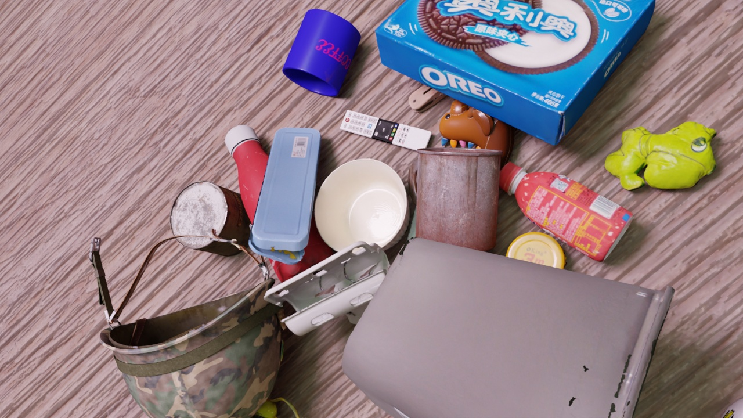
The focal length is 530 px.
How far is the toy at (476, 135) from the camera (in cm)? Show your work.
Endpoints: (440, 120), (512, 143)
Actual span ≈ 9.0 cm
Span in pixels = sqrt((512 - 440)^2 + (143 - 120)^2) = 76 px
Depth = focal length * actual span / span in pixels = 530 * 9.0 / 76 = 62.8 cm
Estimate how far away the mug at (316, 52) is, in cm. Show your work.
Endpoints: (339, 15), (308, 90)
Actual span ≈ 10.9 cm
Span in pixels = sqrt((339 - 308)^2 + (90 - 15)^2) = 81 px
Depth = focal length * actual span / span in pixels = 530 * 10.9 / 81 = 71.3 cm
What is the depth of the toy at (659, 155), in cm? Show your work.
Endpoints: (604, 165), (713, 153)
Actual span ≈ 11.3 cm
Span in pixels = sqrt((713 - 604)^2 + (165 - 153)^2) = 110 px
Depth = focal length * actual span / span in pixels = 530 * 11.3 / 110 = 54.4 cm
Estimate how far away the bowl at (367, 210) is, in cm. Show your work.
Endpoints: (314, 205), (408, 205)
Actual span ≈ 11.3 cm
Span in pixels = 408 - 314 = 94 px
Depth = focal length * actual span / span in pixels = 530 * 11.3 / 94 = 63.7 cm
